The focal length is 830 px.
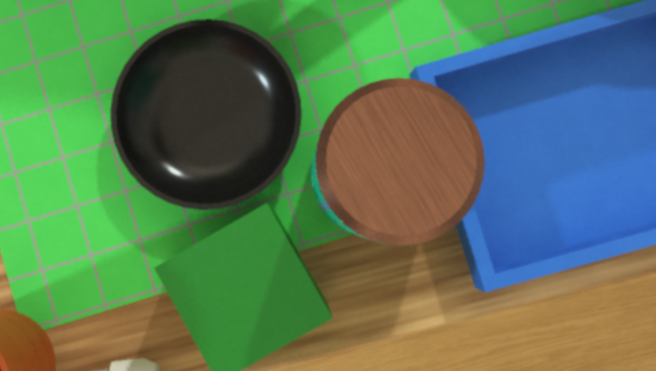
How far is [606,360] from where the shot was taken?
1399 mm

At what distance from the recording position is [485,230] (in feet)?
1.468

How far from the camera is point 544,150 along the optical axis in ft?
1.476

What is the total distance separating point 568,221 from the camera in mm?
449

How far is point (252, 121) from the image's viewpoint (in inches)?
17.47

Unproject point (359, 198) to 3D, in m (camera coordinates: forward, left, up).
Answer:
(0.326, -0.012, -0.005)

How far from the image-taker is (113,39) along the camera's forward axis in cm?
44.7

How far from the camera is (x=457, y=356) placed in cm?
139.0

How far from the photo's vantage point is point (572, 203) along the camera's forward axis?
44.9 cm

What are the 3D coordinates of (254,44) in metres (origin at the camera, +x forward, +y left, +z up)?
(0.433, 0.039, 0.074)

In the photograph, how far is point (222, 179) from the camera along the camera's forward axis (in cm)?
43.9
